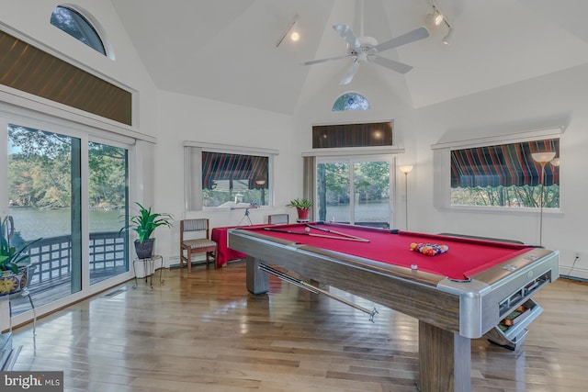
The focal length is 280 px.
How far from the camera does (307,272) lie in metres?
2.07

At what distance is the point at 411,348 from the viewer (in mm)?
2176

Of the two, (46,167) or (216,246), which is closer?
(46,167)

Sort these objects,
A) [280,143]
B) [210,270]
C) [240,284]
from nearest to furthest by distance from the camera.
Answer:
1. [240,284]
2. [210,270]
3. [280,143]

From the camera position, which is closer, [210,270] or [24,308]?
[24,308]

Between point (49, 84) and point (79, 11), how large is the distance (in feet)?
3.58

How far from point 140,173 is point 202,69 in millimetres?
1949

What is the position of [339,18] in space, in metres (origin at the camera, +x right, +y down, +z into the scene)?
(0.75, -2.93, 4.57)

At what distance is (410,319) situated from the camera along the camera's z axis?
264 cm

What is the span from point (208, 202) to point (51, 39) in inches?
119

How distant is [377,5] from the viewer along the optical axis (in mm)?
4242

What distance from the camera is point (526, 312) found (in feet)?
6.93

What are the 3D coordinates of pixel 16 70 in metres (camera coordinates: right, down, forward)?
(-2.57, -1.17, 2.56)

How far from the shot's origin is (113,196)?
12.7ft

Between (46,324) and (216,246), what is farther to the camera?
(216,246)

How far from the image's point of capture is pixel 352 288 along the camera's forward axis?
1.74 metres

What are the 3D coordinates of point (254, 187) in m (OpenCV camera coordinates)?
(-0.80, -0.17, 5.68)

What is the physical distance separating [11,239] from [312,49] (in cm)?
472

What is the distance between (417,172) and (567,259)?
252cm

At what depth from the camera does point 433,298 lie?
1.34 meters

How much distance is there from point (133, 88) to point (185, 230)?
2.29 m

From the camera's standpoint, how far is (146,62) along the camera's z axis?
13.7 feet

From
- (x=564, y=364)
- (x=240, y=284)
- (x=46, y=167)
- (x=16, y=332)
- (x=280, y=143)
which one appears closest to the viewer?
(x=564, y=364)
